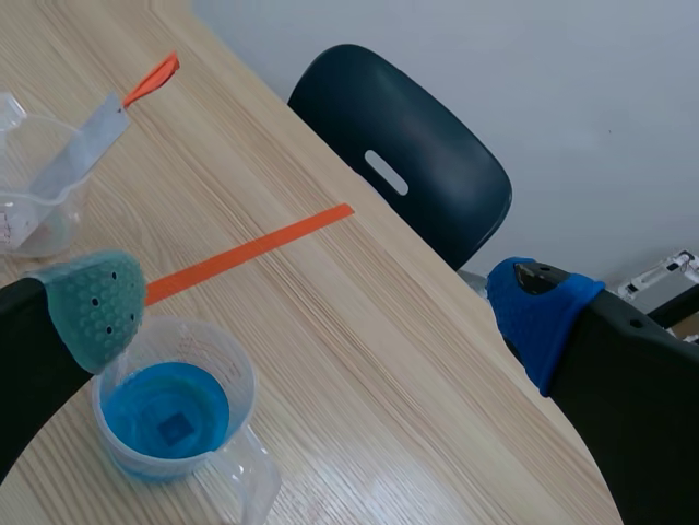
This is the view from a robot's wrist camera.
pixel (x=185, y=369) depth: 32.1 centimeters
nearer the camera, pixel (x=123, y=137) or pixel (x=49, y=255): pixel (x=49, y=255)
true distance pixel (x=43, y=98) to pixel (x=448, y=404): 55.5 centimeters
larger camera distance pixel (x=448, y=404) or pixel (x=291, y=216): pixel (x=291, y=216)
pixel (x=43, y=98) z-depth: 47.0 centimeters
